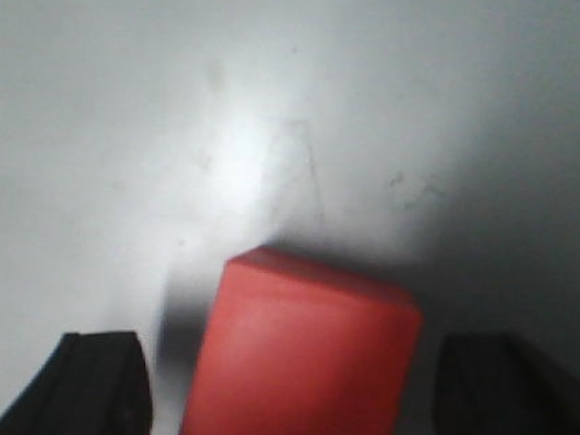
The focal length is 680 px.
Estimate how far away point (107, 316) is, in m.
0.149
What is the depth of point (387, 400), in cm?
11.1
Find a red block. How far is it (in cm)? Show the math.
Location: (309, 346)
Endpoints: (203, 345), (397, 403)
Size in the image = √((397 − 203)² + (403 − 345)²) = 202 px
Physical size ≈ 3.3 cm
Distance = focal length × physical size / size in the image = 680 × 3.3 / 202 = 11.1 cm
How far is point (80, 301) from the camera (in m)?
0.149
